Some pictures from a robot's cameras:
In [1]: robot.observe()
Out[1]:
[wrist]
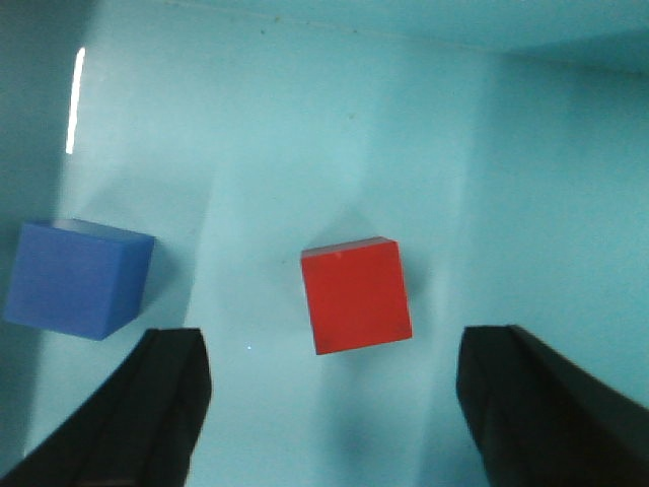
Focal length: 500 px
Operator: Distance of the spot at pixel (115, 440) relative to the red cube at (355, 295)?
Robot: 11.3 centimeters
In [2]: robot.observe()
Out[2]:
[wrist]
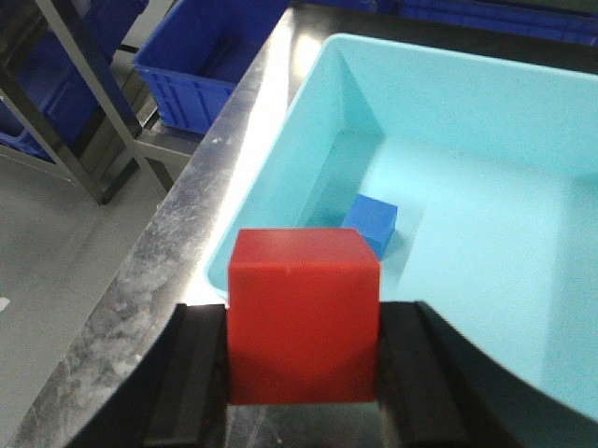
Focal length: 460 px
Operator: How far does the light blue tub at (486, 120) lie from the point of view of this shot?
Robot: 38.0 centimeters
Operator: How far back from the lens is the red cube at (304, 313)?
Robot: 10.2 centimeters
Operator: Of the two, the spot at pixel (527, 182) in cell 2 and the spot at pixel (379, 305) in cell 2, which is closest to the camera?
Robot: The spot at pixel (379, 305) in cell 2
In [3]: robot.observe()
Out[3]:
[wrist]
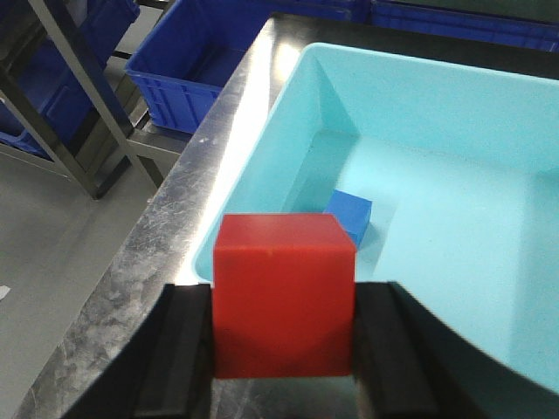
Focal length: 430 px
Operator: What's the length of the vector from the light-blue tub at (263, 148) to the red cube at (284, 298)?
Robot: 24.1 centimeters
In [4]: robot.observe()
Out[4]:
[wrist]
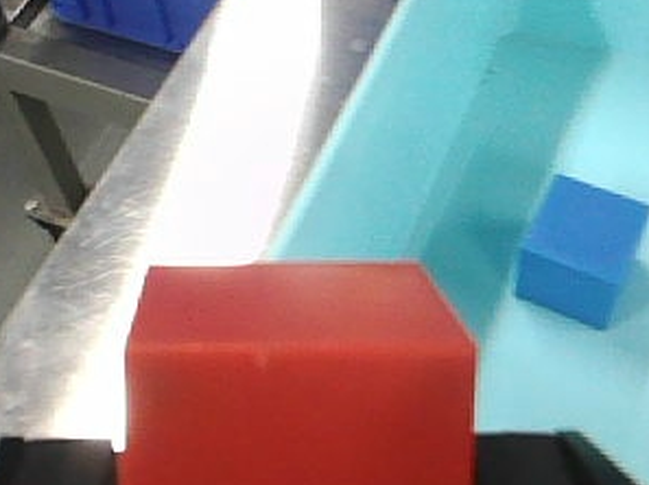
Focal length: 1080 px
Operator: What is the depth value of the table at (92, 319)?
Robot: 38.9 centimeters
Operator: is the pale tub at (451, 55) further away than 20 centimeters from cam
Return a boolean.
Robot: True
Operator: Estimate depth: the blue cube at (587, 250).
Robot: 36.2 centimeters
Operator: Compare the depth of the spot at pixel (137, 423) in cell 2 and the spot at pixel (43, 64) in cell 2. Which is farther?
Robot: The spot at pixel (43, 64) in cell 2
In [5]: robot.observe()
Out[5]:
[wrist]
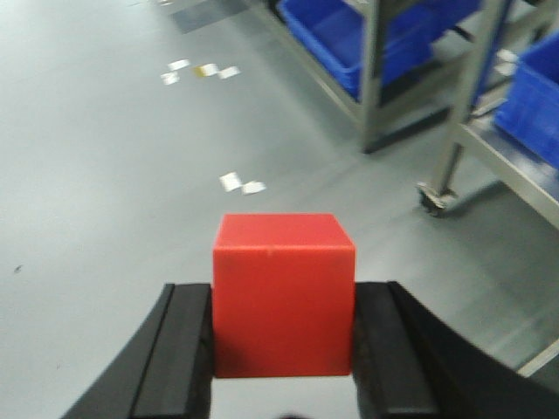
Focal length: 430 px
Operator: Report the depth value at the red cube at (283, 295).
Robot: 10.7 centimeters
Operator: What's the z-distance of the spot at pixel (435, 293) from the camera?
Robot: 111.3 centimeters
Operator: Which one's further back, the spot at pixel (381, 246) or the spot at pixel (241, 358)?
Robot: The spot at pixel (381, 246)
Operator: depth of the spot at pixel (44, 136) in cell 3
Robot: 105.5 centimeters
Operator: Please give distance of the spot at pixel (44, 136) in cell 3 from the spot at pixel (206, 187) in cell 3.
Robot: 82.0 centimeters
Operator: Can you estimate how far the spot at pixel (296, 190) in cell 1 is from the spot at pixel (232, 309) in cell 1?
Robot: 5.8 centimeters
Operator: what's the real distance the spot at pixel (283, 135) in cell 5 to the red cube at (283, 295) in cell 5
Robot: 139.9 centimeters
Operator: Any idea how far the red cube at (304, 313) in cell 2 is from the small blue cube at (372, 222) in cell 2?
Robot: 25.6 centimeters
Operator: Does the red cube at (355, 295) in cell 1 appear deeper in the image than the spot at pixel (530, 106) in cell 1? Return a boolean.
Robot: False
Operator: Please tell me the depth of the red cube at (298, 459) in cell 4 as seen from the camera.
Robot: 10.3 centimeters
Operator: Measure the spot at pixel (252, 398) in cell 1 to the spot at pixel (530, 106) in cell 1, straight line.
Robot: 17.4 centimeters
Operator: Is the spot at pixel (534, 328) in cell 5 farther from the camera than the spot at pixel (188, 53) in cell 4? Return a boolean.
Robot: True
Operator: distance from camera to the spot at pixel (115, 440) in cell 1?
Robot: 7.9 centimeters
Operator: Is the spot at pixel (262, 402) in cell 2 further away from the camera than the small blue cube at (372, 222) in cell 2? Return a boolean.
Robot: False
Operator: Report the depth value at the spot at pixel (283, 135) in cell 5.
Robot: 148.8 centimeters
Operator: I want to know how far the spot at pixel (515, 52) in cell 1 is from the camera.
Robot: 21.4 centimeters
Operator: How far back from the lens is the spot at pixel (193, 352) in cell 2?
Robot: 9.4 centimeters
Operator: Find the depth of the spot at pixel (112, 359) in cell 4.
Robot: 38.1 centimeters
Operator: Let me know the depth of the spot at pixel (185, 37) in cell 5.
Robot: 203.3 centimeters
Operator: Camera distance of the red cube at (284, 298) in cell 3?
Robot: 10.2 centimeters
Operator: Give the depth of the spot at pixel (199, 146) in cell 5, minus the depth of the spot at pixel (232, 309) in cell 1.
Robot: 108.1 centimeters
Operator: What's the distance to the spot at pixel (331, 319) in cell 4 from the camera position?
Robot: 10.7 centimeters
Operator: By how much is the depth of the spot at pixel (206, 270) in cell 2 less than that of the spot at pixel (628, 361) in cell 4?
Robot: 10.1 centimeters
